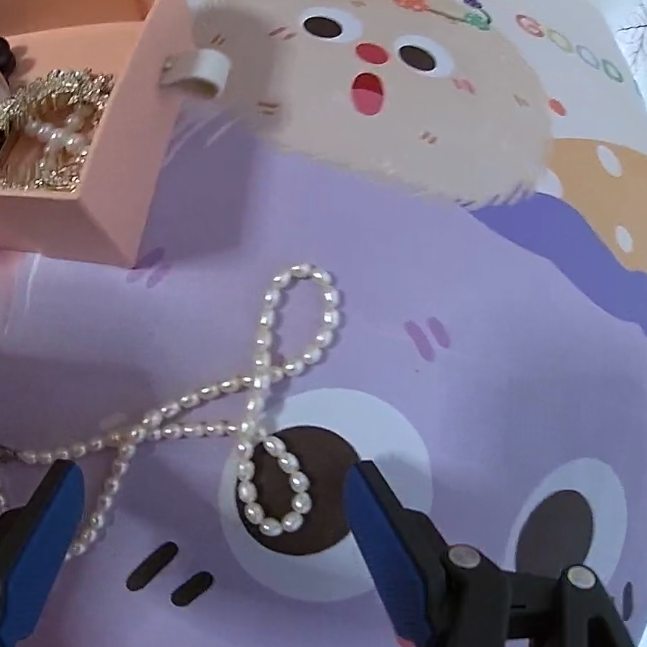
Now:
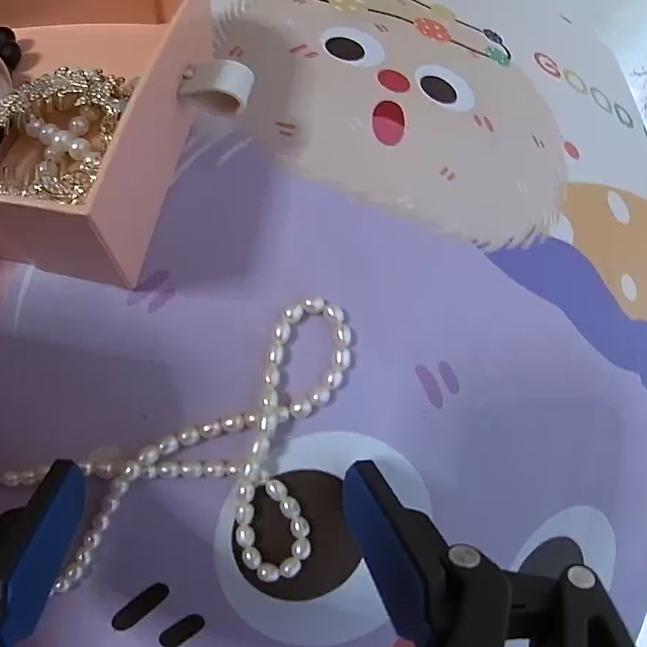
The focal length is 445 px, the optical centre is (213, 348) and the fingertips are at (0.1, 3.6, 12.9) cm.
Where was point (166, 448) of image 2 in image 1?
[169, 411]
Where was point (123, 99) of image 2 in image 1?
[110, 94]
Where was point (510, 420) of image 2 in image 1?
[507, 373]
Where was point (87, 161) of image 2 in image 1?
[83, 154]
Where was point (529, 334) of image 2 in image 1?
[520, 288]
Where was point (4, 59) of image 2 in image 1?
out of view
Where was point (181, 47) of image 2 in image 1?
[158, 41]
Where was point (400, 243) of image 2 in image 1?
[383, 206]
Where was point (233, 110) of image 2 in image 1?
[213, 95]
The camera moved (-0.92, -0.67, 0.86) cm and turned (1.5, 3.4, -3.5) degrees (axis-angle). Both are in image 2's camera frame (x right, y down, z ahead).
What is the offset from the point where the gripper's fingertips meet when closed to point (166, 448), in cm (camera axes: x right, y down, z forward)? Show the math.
Match in image 1: (169, 411)
Lens distortion: small
Corrected for the turn = (169, 411) rotated by (-1.5, -3.4, 3.5) degrees = (138, 420)
Shift in x = 138 - 166 = -28 px
Pixels from centre = 138 - 213 = -75 px
Depth = (focal length · move right - pixels from centre · move ahead) / shift = (445 · (-0.92) - (-75) · 0.86) / (-28) = (-409.4 - (-64.5)) / (-28) = -344.9 / (-28) = 12.3 cm
Right of the camera = (x - centre x) · depth / focal length = (166 - 213) · 12.3 / 445 = -1.3 cm
Down from the camera = (y - centre y) · depth / focal length = (448 - 348) · 12.3 / 445 = 2.8 cm
From the fingertips = (right, down, depth) - fingertips = (-1.3, 2.8, 12.3) - (0.1, 3.6, 12.9) = (-1.4, -0.8, -0.6) cm
Would the fingertips close on that exact spot? yes
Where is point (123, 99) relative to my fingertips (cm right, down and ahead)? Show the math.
Match in image 1: (110, 94)
Lens distortion: significant, but it mostly cancels in the depth
Corrected for the turn = (110, 94) rotated by (-1.5, -3.4, 3.5) degrees = (99, 99)
Shift in x = 99 - 123 = -24 px
Pixels from centre = 99 - 213 = -114 px
Depth = (focal length · move right - pixels from centre · move ahead) / shift = (445 · (-0.92) - (-114) · 0.86) / (-24) = (-409.4 - (-98.04)) / (-24) = -311.36 / (-24) = 13.0 cm
Right of the camera ≈ -3.0 cm
Down from the camera ≈ -8.4 cm
From the fingertips = (right, down, depth) - fingertips = (-3.0, -8.4, 13.0) - (0.1, 3.6, 12.9) = (-3.1, -12.0, 0.1) cm
Would the fingertips close on that exact spot? no
